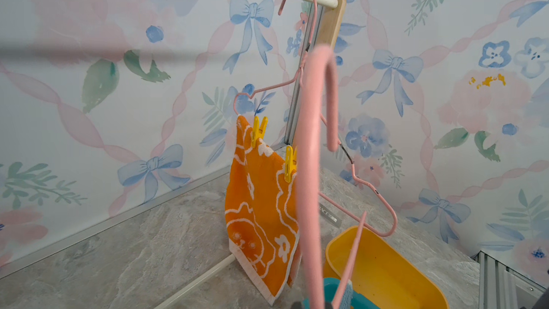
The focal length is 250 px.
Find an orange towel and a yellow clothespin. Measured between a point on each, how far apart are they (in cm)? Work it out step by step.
Orange towel: pixel (261, 214), depth ~ 46.5 cm
Yellow clothespin: pixel (259, 131), depth ~ 44.5 cm
Difference across the image ~ 14.3 cm
Depth difference = 46.5 - 44.5 = 2.0 cm
Distance = sqrt(difference across the image**2 + depth difference**2) = sqrt(14.3**2 + 2.0**2) = 14.4 cm
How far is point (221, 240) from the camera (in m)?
0.544
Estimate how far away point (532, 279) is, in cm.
70.2
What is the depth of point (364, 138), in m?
0.833
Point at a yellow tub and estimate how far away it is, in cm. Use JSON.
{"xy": [388, 280], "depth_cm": 57.1}
